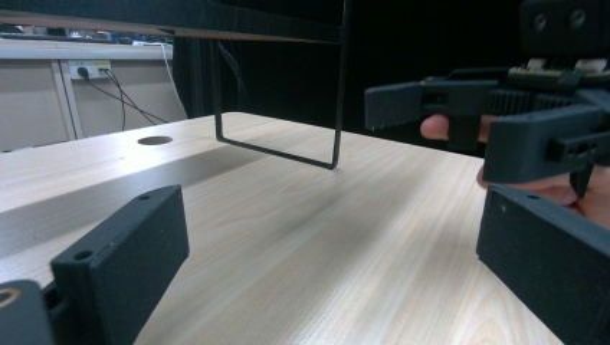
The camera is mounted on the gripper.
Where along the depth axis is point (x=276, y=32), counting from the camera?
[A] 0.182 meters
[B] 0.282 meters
[B]

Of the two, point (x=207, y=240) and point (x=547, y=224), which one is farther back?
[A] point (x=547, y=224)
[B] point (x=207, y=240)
[B]

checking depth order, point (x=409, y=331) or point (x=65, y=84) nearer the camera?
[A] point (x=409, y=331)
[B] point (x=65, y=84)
[A]

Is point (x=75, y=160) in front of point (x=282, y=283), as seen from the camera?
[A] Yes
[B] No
[B]

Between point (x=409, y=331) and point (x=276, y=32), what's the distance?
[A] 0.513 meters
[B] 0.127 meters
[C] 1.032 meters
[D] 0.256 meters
[D]

